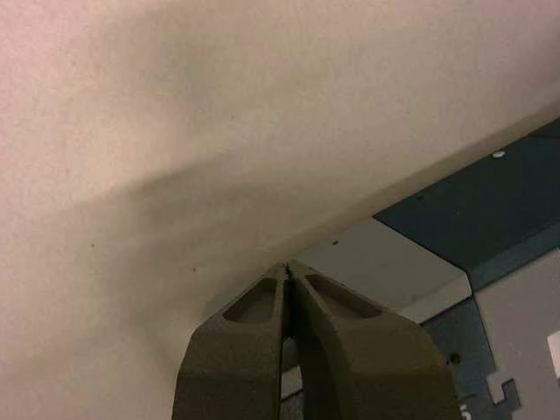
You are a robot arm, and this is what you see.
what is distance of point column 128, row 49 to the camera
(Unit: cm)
17 cm.

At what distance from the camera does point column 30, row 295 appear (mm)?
183 mm.

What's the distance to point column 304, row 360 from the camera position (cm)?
12 cm.

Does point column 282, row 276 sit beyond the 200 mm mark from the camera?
No.

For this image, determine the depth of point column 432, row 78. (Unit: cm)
20 cm.

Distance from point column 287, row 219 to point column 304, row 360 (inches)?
4 in.

